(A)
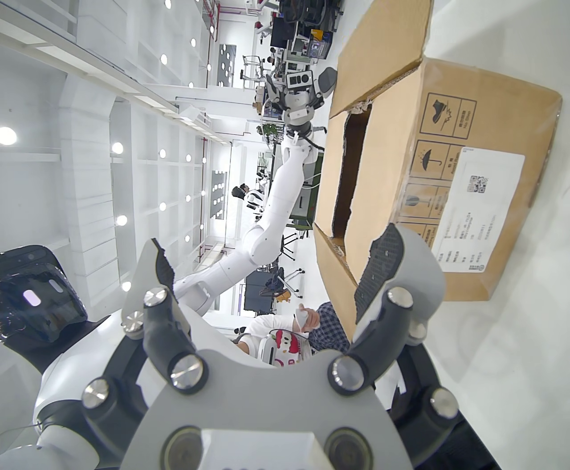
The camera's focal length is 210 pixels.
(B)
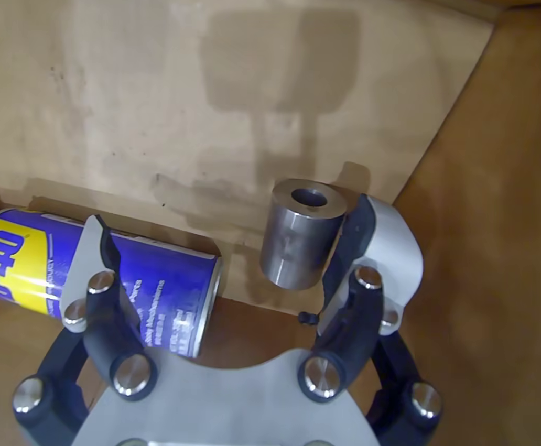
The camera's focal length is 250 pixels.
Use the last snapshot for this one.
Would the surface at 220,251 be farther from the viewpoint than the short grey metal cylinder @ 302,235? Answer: Yep.
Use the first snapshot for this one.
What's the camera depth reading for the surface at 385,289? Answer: By my estimate, the surface at 385,289 is 3.2 in from the camera.
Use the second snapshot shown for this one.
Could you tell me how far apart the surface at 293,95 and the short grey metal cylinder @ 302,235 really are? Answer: In the real scene, the surface at 293,95 and the short grey metal cylinder @ 302,235 are separated by 2.7 in, point to point.
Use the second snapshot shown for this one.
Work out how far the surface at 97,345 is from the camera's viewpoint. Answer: The picture puts the surface at 97,345 at a depth of 2.6 in.
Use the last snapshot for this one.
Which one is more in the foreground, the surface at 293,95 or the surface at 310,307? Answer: The surface at 293,95 and the surface at 310,307 differ in depth, and the closer of them is the surface at 293,95.
